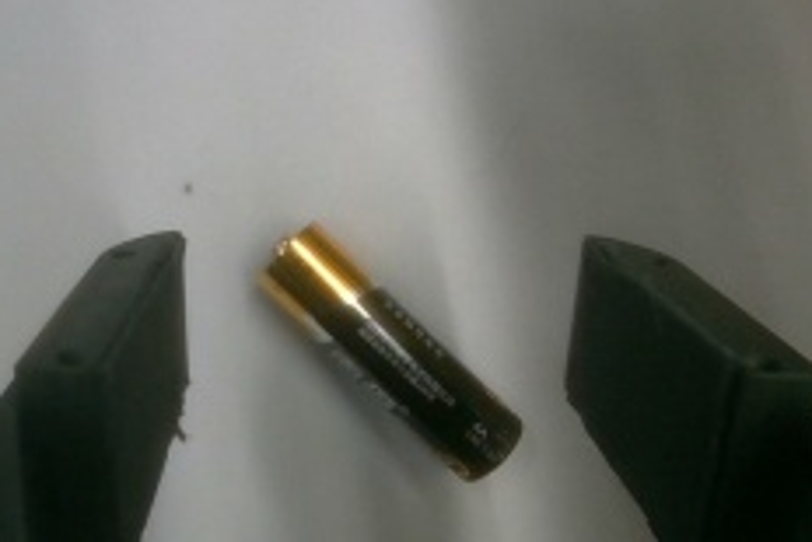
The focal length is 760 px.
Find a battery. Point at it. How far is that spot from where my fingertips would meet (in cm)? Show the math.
Where the fingertips would meet: at (370, 282), depth ≈ 11.2 cm
Battery: at (390, 354), depth ≈ 12.2 cm
Forward = object depth - fingertip depth = 12.2 - 11.2 = 1.0 cm
Right of the fingertips ≈ 0.4 cm
Down from the fingertips ≈ 1.2 cm
Distance = √(forward² + right² + down²) = √(1.0² + 0.4² + 1.2²) = 1.6 cm
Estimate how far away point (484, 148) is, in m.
0.14
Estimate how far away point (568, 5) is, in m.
0.15
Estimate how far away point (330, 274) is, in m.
0.12
